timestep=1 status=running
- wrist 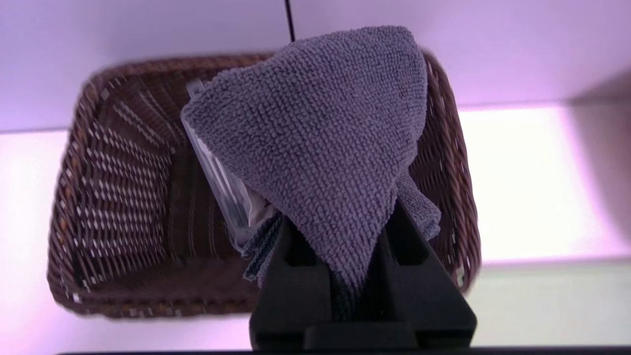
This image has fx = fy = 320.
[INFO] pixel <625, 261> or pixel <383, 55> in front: pixel <383, 55>
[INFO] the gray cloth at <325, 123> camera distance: 9 cm
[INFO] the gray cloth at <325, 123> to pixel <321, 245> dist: 3 cm
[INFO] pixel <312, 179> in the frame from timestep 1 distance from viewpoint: 8 cm
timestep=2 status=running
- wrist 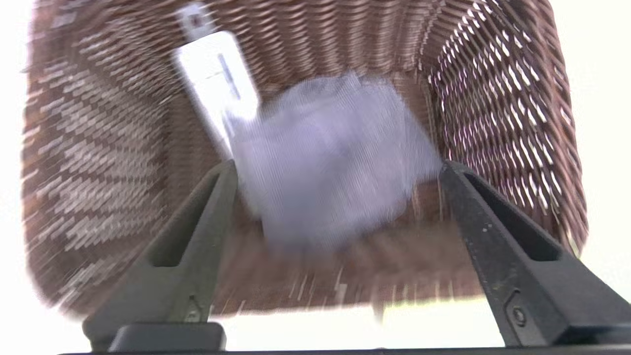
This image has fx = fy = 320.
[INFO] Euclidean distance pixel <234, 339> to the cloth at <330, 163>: 16 cm
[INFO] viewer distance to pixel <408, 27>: 25 cm
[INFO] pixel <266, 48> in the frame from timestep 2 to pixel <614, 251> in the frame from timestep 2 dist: 33 cm
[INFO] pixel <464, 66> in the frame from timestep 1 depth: 32 cm
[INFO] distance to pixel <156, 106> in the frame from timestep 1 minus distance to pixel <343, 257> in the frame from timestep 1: 23 cm
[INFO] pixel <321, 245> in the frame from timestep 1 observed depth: 8 cm
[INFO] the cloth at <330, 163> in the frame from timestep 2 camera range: 27 cm
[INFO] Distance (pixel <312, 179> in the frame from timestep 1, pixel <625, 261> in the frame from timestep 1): 36 cm
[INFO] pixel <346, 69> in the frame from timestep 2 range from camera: 28 cm
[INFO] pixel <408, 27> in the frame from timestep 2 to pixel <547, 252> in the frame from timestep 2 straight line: 22 cm
